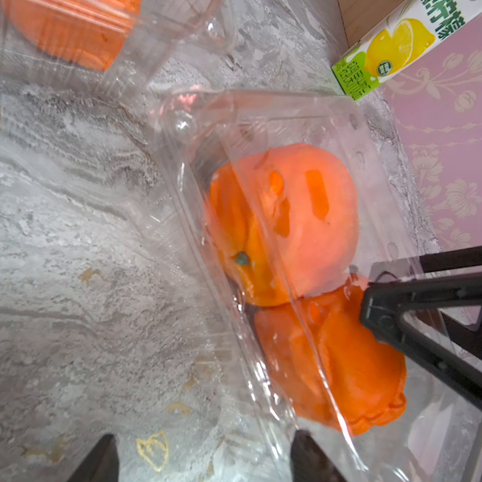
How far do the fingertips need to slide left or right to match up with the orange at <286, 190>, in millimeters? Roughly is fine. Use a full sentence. I need to move sideways to line up with the orange at <286, 190>, and the move is 35 millimeters to the right.
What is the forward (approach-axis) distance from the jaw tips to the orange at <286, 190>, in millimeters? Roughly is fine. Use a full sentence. Depth-wise, along the approach, the orange at <286, 190> lies in front of the fingers by 75 millimeters.
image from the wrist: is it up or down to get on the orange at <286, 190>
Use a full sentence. In the camera picture, the jaws need to travel toward the orange at <286, 190> by going up.
